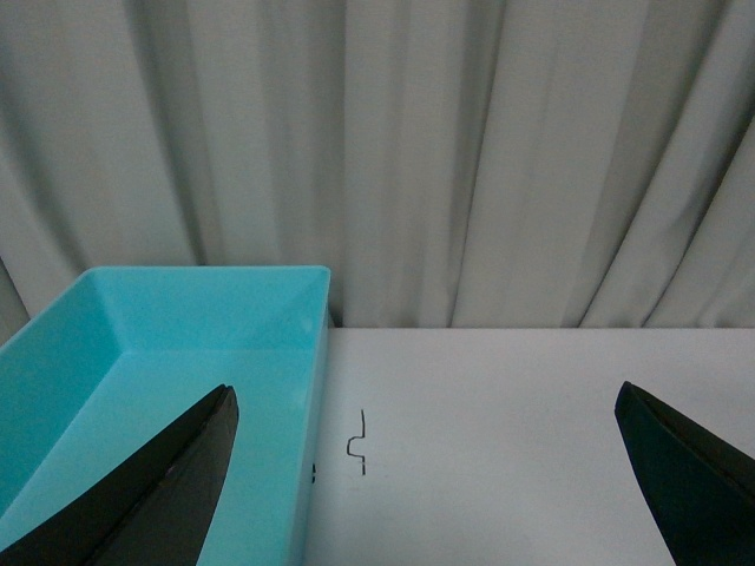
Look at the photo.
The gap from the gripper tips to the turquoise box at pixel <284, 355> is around 0.413 metres.
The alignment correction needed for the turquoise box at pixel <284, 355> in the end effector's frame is 0.106 metres left and 0.240 metres down.
